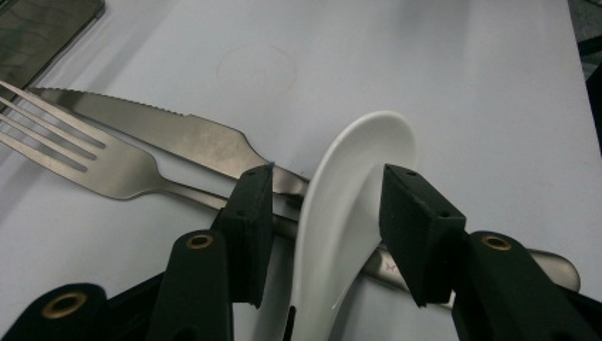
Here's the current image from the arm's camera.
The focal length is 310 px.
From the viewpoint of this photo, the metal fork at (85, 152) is 0.128 m away.
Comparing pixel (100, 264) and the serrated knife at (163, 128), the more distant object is the serrated knife at (163, 128).
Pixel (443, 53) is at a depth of 0.168 m.
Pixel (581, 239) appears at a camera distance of 0.121 m.
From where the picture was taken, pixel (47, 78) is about 0.146 m away.
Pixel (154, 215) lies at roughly 0.119 m from the camera.
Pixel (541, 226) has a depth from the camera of 0.123 m.
